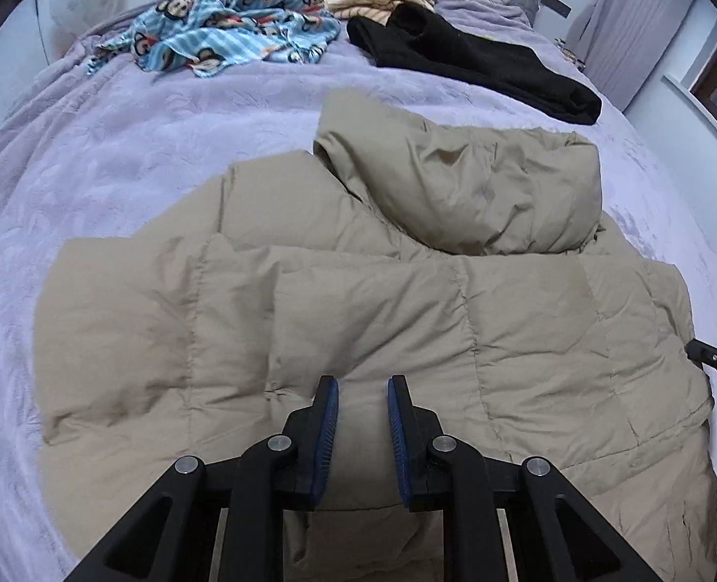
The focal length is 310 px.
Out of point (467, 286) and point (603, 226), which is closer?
point (467, 286)

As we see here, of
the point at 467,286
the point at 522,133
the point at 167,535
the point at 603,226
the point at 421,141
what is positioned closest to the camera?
the point at 167,535

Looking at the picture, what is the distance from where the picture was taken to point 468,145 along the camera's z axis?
180 millimetres

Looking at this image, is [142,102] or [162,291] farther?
[142,102]

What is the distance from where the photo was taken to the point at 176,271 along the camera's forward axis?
12.1 cm

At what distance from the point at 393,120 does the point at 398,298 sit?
4.81 inches

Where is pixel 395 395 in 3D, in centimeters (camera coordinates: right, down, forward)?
(1.2, 3.6, 10.0)

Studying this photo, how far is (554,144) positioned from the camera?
212 millimetres

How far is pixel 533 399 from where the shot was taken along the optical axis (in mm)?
119

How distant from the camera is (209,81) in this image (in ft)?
0.811

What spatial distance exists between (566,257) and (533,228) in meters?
0.030

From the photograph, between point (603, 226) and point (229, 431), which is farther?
point (603, 226)

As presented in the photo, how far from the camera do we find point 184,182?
19.8 cm

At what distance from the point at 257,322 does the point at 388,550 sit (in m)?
0.110

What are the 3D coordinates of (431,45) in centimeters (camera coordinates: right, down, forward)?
(10.5, -36.1, 33.5)

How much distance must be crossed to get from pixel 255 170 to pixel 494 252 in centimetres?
15.5

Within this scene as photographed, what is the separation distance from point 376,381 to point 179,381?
0.083 metres

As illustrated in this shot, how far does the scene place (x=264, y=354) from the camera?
119 mm

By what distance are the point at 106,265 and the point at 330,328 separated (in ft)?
0.376

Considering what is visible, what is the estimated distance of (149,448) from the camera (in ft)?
0.310

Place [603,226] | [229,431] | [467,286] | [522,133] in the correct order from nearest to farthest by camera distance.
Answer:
[229,431]
[467,286]
[603,226]
[522,133]

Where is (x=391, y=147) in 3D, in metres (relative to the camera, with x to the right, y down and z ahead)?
(0.019, -0.084, 0.166)

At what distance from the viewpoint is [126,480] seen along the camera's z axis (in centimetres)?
8.2
